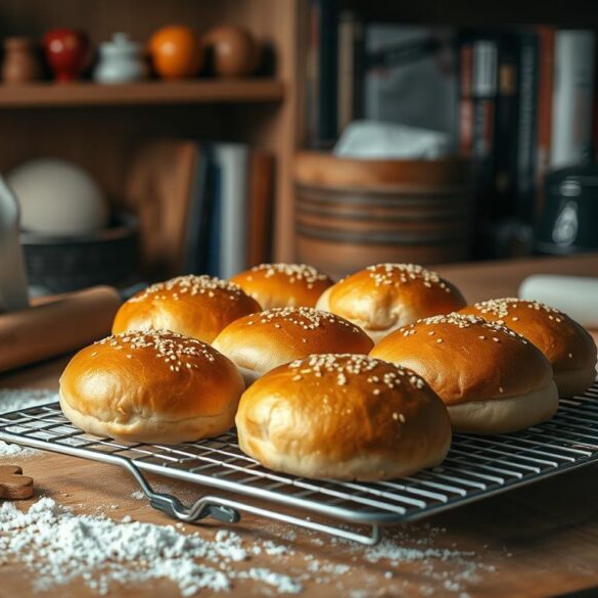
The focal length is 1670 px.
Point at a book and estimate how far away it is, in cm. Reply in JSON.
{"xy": [525, 126], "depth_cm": 217.9}
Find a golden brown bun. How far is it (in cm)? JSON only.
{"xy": [343, 419], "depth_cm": 96.6}
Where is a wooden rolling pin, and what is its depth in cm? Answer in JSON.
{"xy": [1, 341], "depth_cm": 127.9}
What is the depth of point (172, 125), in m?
2.326
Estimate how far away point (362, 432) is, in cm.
96.0
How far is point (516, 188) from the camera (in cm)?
219.5
